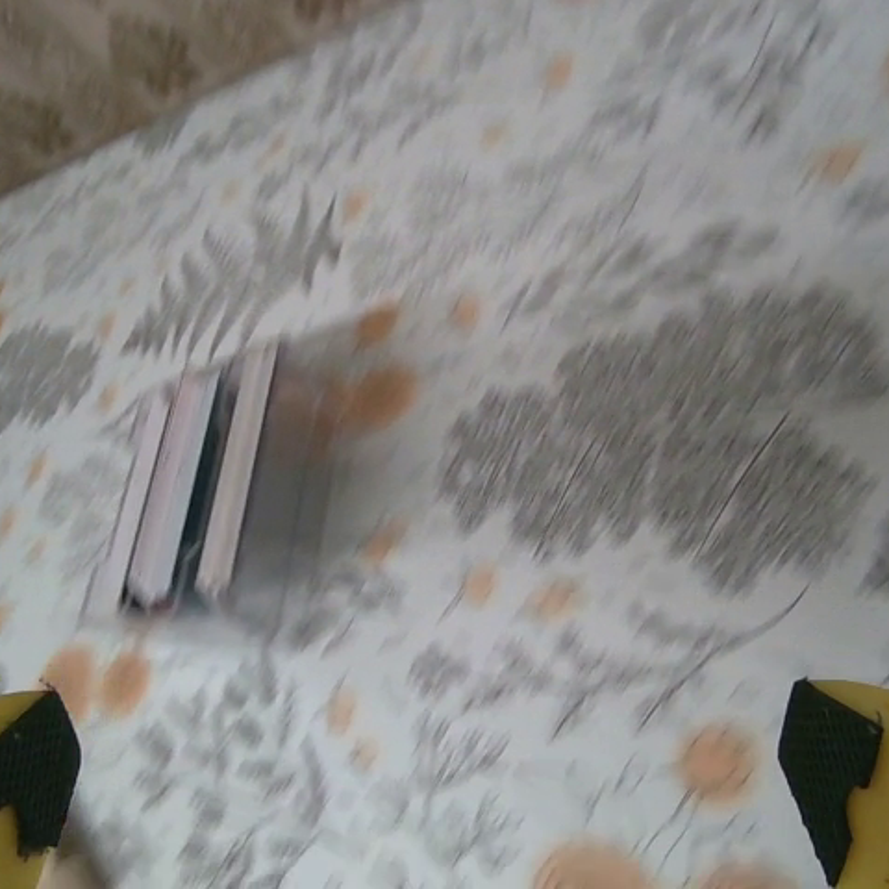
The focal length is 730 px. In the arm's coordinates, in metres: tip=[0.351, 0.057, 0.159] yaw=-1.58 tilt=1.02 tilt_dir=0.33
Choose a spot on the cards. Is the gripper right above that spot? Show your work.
Cards: at (202, 486)
Where the gripper would land: (672, 776)
Error right in the picture ≈ -0.131 m
Error up in the picture ≈ 0.096 m
Picture right, in the arm's axes = (cos(yaw), sin(yaw)) = (cos(-1.58), sin(-1.58)) = (-0.009, -1.000)
Picture up, in the arm's axes = (-sin(yaw), cos(yaw)) = (1.000, -0.009)
Move = error right * picture right + error up * picture up = -0.131 * (-0.009, -1.000) + 0.096 * (1.000, -0.009) = (0.097, 0.130) m
Goal = tip + move = (0.351, 0.057) + (0.097, 0.130) = (0.448, 0.187) m
Length of the move = sqrt(0.097^2 + 0.130^2) = 0.162 m
Lined up (within 0.02 m)? 0.162 >= 0.02, so no
